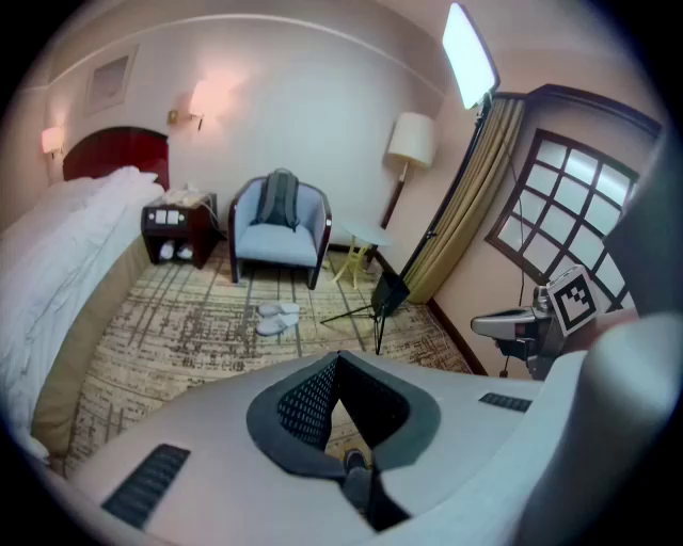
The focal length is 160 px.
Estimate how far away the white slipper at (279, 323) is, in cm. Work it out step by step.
True span ≈ 29.0 cm
Edges: (256, 331), (298, 317)
Span in pixels = √((298 - 256)² + (331 - 317)²) = 44 px
Depth = focal length × true span / span in pixels = 160 × 29.0 / 44 = 105.5 cm
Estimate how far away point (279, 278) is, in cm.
137.0
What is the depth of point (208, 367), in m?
0.66
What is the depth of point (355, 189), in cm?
161.1
